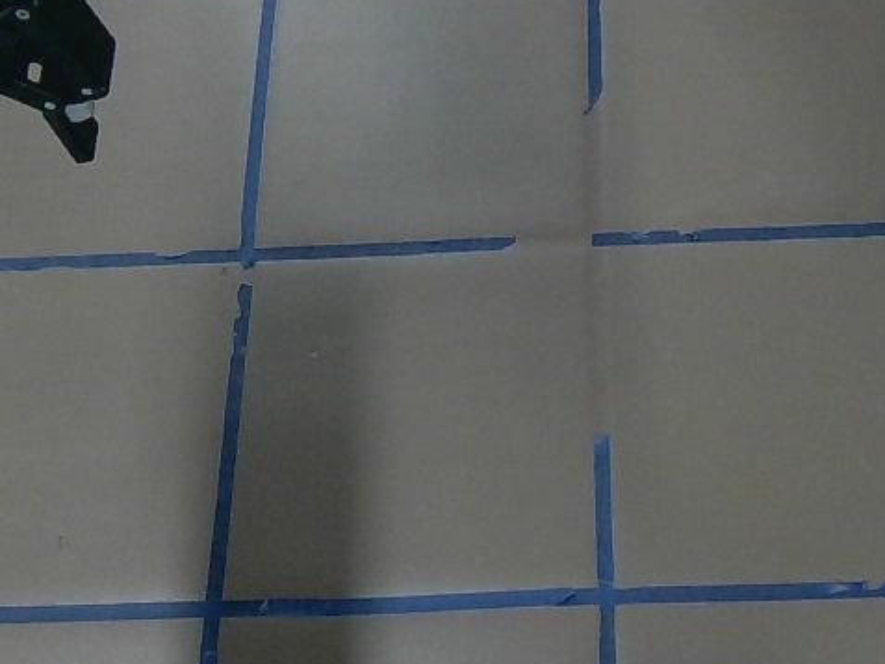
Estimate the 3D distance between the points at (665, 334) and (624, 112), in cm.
17.0
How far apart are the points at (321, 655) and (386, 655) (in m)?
0.039
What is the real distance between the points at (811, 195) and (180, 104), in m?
0.461
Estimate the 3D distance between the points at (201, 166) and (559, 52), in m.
0.270
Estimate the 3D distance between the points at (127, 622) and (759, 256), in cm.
46.4
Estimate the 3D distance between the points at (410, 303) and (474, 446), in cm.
10.9
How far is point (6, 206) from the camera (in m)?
0.919
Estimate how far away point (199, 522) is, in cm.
82.0
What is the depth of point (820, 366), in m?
0.838
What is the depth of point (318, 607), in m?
0.792
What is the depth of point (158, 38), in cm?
97.7
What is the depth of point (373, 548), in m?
0.803
